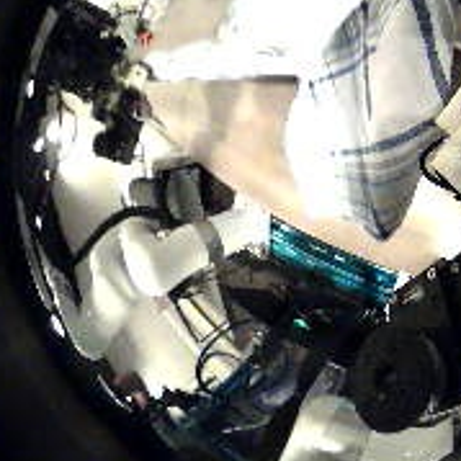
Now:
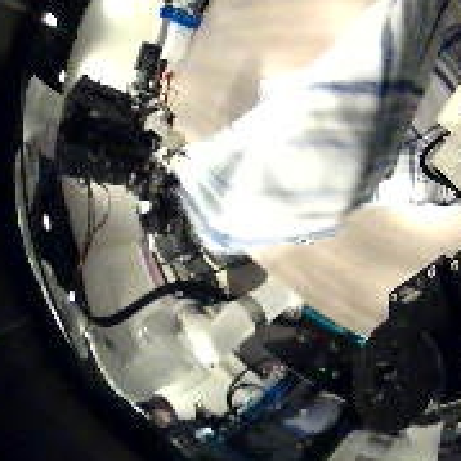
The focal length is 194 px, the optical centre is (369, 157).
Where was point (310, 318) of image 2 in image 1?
[279, 255]
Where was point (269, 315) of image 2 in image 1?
[225, 242]
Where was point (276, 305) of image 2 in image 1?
[237, 229]
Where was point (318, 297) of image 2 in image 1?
[275, 193]
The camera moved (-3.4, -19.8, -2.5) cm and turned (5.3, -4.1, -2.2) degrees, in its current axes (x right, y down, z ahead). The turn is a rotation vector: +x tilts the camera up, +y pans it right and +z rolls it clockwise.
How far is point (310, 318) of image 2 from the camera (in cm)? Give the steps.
Match in image 1: (279, 255)
Lens distortion: too large to triangulate
Estimated depth ~ 44.8 cm
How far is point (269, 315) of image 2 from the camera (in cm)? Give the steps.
Match in image 1: (225, 242)
Lens distortion: too large to triangulate
Estimated depth ~ 36.2 cm
